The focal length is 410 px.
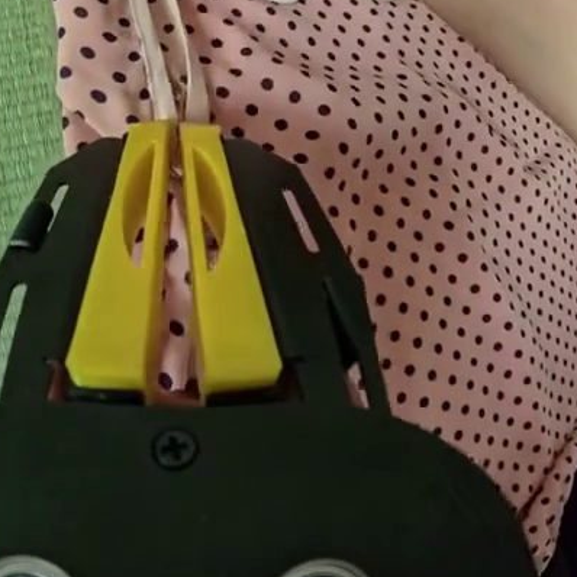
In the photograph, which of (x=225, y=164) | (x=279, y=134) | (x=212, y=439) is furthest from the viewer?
(x=279, y=134)

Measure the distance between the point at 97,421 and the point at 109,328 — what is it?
0.064ft

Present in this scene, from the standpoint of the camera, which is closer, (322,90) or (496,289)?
(322,90)

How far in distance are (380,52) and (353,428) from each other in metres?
0.261

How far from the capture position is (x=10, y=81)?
14.0 cm

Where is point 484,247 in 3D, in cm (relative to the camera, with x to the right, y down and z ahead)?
(14.1, -2.0, 28.7)

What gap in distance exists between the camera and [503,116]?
0.319 m

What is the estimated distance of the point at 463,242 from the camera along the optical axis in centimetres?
27.3

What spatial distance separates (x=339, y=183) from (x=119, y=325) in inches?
7.03

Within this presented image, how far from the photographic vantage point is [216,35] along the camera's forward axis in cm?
18.7

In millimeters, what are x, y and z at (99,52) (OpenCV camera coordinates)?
(-85, -105, 151)

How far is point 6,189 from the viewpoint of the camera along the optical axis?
0.144 m

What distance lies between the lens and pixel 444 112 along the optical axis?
27.2 centimetres

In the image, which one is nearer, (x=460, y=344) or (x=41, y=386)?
(x=41, y=386)

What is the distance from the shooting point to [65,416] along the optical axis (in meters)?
0.055

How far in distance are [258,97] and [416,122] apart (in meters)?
0.118

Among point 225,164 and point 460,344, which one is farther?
point 460,344

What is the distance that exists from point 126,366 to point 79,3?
0.587ft

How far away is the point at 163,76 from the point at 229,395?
0.155 m

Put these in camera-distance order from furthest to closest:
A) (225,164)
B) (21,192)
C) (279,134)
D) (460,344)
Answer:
(460,344), (279,134), (21,192), (225,164)

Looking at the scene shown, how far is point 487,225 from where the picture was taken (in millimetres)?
290

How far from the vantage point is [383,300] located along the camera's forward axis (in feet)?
0.787

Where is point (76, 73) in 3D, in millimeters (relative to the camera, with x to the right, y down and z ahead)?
(-93, -92, 146)
